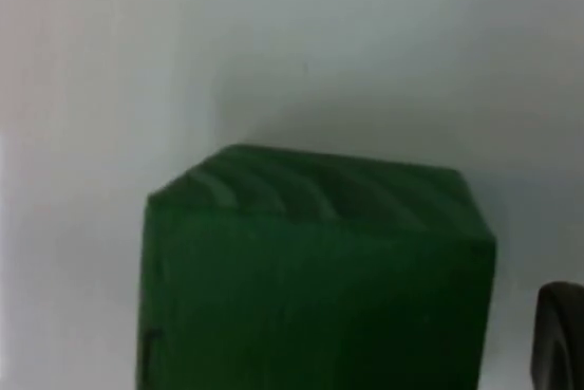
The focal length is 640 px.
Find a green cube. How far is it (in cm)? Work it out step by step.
Location: (318, 268)
Edge pixels: (142, 267), (494, 267)
Span in the image = 494 - 142 = 352 px
Real span: about 4.8 cm
Depth = focal length * real span / span in the image = 640 * 4.8 / 352 = 8.7 cm
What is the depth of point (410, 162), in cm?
13.7
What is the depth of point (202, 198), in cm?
9.1
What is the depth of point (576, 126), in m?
0.13
